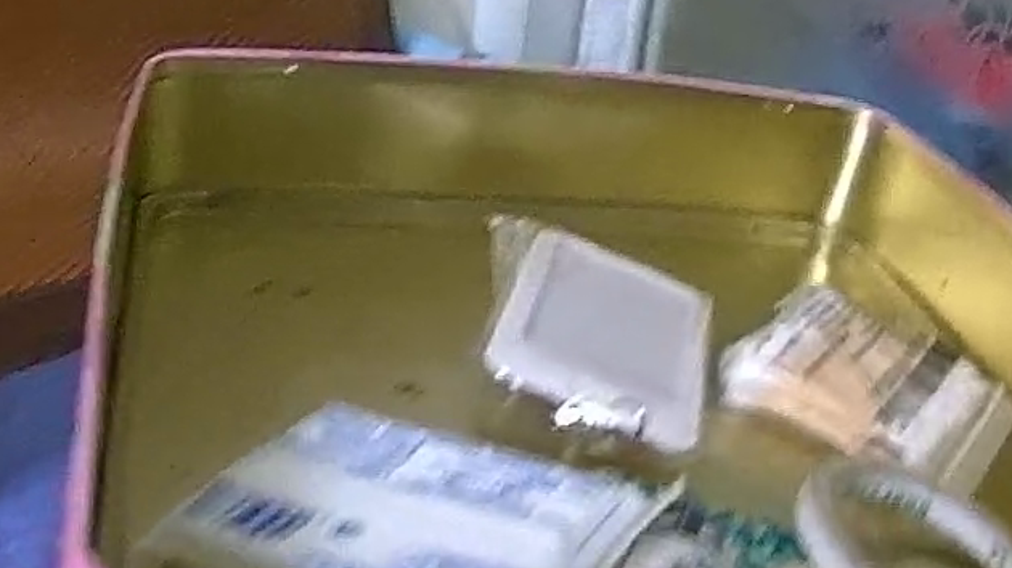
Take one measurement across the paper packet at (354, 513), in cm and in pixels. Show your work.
True size: about 9.9 cm
Edges: (206, 484), (617, 566)
Size in the image = sqrt((617 - 206)^2 + (566 - 484)^2) = 419 px
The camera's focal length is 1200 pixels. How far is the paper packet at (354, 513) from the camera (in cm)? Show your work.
Depth = focal length * true size / size in the image = 1200 * 9.9 / 419 = 28.4 cm
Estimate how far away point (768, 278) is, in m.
0.464
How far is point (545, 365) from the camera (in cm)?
34.5
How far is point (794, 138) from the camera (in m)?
0.470
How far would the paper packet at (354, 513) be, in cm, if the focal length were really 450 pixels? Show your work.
Depth = focal length * true size / size in the image = 450 * 9.9 / 419 = 10.6 cm
